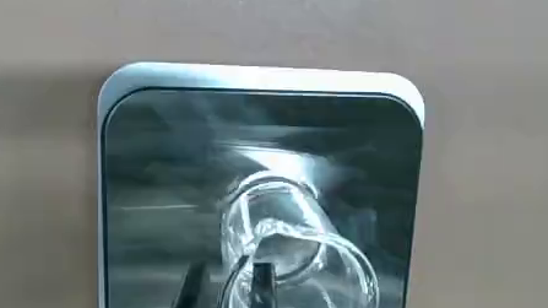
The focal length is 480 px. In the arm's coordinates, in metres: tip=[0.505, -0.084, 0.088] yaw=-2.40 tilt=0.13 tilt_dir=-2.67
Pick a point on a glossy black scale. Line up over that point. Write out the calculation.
Glossy black scale: pixel (161, 165)
Going straight down, the gripper lands at: (226, 227)
Gap right in the picture ≈ -0.027 m
Gap up in the picture ≈ 0.027 m
Picture right, in the arm's axes = (cos(yaw), sin(yaw)) = (cos(-2.40), sin(-2.40)) = (-0.737, -0.675)
Picture up, in the arm's axes = (-sin(yaw), cos(yaw)) = (0.675, -0.737)
Move = gap right × picture right + gap up × picture up = -0.027 × (-0.737, -0.675) + 0.027 × (0.675, -0.737) = (0.038, -0.002) m
Goal = tip + move = (0.505, -0.084) + (0.038, -0.002) = (0.543, -0.086) m
Distance to move = √(0.038² + (-0.002)²) = 0.038 m
Lined up already (within 0.02 m)? 0.038 ≥ 0.02, so no
